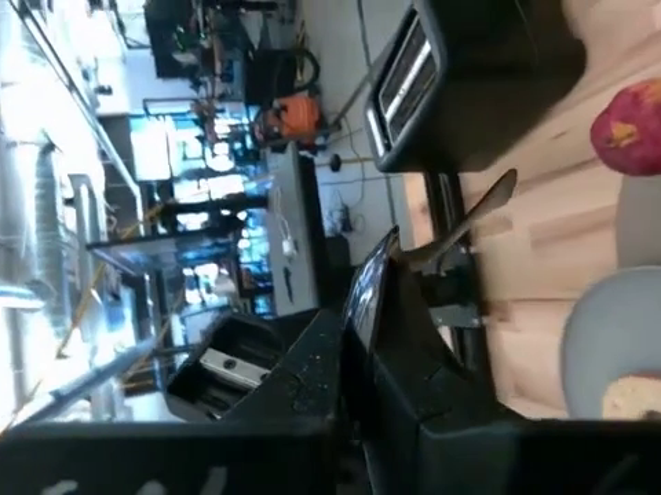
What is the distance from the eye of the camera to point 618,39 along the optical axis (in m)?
0.44

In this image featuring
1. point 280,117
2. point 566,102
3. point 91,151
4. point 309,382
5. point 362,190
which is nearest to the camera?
point 309,382

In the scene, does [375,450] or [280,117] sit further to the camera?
[280,117]

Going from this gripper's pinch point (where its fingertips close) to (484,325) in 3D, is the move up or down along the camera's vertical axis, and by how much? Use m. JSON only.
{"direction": "down", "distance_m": 0.098}

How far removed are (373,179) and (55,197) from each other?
331.2 centimetres

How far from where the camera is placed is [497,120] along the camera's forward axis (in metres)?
0.53

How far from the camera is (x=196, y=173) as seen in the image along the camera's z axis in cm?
487.5

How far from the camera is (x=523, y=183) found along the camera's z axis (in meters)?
0.58

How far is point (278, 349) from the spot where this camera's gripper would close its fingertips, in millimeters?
125

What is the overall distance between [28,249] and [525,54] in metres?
4.87

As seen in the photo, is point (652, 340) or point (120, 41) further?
point (120, 41)

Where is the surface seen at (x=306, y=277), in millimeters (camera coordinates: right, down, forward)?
(-66, 80, 1207)

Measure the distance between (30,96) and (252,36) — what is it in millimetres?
2377

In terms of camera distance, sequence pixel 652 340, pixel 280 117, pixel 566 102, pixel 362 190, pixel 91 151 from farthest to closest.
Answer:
pixel 91 151 > pixel 280 117 > pixel 362 190 > pixel 566 102 > pixel 652 340

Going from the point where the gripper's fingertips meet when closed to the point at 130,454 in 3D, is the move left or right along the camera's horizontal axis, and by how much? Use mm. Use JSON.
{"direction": "left", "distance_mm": 21}

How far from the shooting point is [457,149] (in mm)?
580

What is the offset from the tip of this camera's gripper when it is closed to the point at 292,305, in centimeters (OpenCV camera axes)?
(-12.2, 16.0, 126.8)

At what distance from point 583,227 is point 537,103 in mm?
146

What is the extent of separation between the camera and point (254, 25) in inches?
190.07

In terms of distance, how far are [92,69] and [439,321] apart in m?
5.38

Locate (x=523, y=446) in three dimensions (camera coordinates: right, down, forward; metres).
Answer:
(0.017, 0.017, 0.039)

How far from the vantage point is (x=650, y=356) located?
1.432 feet

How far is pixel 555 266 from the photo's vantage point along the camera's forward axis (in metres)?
0.54

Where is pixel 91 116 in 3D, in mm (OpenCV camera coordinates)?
(-2618, -1441, 4790)

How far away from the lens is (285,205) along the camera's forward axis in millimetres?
1355

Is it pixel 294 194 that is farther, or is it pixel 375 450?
pixel 294 194

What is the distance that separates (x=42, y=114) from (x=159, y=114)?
3.827 feet
